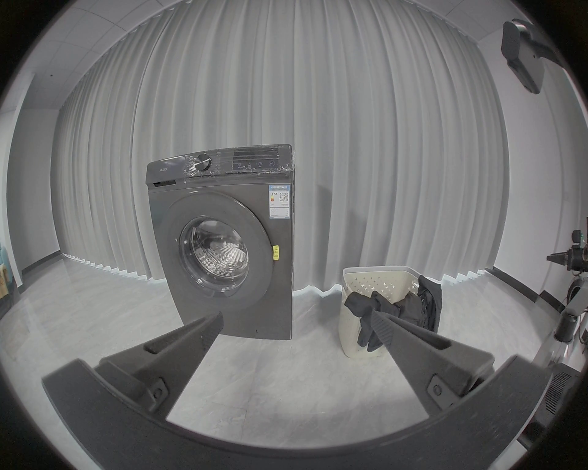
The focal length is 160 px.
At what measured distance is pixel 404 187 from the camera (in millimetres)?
909

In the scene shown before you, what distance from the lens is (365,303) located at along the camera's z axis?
0.465 meters

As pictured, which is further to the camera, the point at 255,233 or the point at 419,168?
the point at 419,168

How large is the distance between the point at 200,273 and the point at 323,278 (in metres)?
0.752

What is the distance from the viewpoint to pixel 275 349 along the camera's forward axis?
64.7cm

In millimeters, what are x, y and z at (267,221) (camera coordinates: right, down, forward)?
(-88, -43, 526)

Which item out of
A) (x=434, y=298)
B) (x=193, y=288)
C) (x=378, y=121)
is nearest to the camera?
(x=434, y=298)

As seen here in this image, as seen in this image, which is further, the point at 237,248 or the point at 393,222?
the point at 393,222

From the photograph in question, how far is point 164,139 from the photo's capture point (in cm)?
79.7

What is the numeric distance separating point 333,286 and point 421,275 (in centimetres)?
68.5

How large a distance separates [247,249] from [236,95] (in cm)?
95.9

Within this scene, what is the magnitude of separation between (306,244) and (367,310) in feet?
2.031

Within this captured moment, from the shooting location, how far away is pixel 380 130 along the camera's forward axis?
77.8 centimetres

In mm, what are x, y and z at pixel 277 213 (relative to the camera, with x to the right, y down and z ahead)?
(-52, -71, 518)

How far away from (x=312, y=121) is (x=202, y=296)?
1072 mm

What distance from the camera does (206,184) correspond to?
1.601 feet

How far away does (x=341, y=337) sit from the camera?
2.171 ft

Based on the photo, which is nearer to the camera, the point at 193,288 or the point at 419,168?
the point at 193,288

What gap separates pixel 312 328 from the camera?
2.555 ft

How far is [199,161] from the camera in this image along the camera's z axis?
0.457 metres

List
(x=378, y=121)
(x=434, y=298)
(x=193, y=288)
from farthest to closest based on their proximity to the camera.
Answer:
(x=378, y=121), (x=193, y=288), (x=434, y=298)

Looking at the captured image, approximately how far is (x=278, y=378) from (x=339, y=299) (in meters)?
0.643

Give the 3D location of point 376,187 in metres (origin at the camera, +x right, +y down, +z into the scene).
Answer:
(0.506, -0.293, 0.893)
